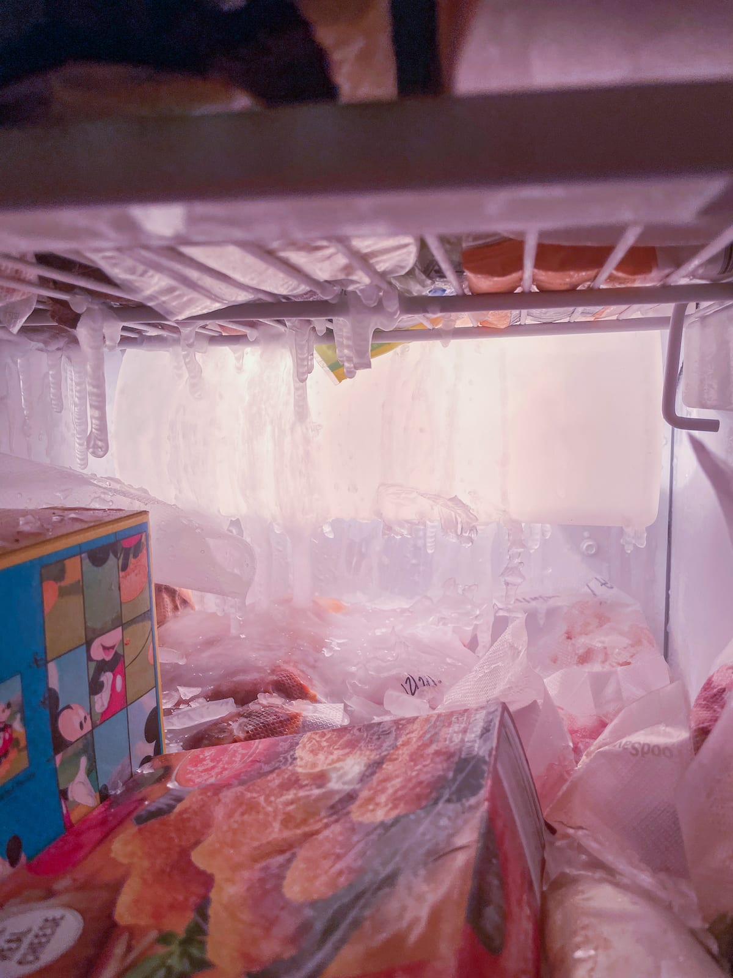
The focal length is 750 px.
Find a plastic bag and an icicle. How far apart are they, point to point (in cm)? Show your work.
Plastic bag: pixel (635, 780), depth ≈ 34.9 cm
Icicle: pixel (94, 371), depth ≈ 43.9 cm
Gap across the image ≈ 35.1 cm
Depth gap = 43.9 - 34.9 = 9.0 cm
Total distance = √(gap across the image² + depth gap²) = √(35.1² + 9.0²) = 36.2 cm
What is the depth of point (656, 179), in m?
0.198
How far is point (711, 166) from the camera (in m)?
0.196
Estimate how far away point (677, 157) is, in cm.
19.6
